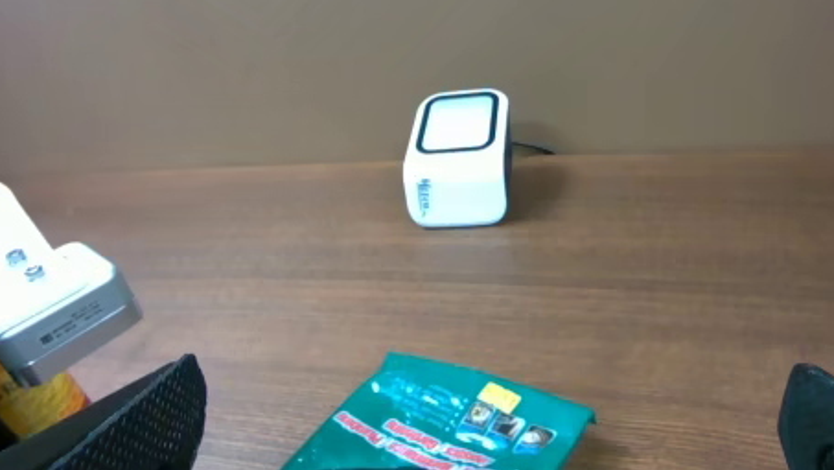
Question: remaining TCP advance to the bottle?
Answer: The fingertips would draw level with the bottle after a forward move of 13.6 cm.

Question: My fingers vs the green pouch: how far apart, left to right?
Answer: With respect to the gripper tips, the lateral displacement of the green pouch is 2.5 cm left.

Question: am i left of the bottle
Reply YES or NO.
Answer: NO.

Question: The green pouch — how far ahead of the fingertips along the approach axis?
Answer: The approach depth from the fingertips to the green pouch is about 14.6 cm.

